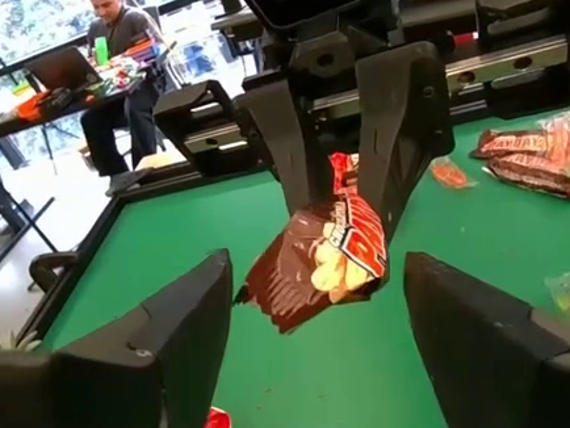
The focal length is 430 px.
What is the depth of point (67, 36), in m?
3.152
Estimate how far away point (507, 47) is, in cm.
16.5
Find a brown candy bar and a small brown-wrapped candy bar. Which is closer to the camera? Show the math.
Brown candy bar: pixel (502, 143), depth ≈ 48.4 cm
Small brown-wrapped candy bar: pixel (531, 171), depth ≈ 43.3 cm
Comparison: 43.3 < 48.4
Closer to the camera: small brown-wrapped candy bar
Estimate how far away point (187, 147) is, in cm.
22.3
